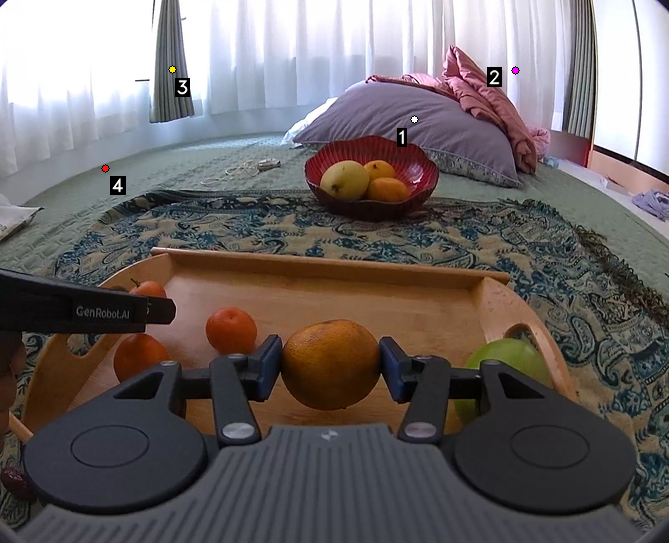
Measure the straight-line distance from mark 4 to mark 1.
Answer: 47.6 inches.
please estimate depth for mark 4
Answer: 40.3 inches.
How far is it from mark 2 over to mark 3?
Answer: 68.5 inches.
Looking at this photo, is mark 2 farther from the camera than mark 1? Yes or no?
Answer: Yes.
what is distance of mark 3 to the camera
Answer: 48.2 inches.
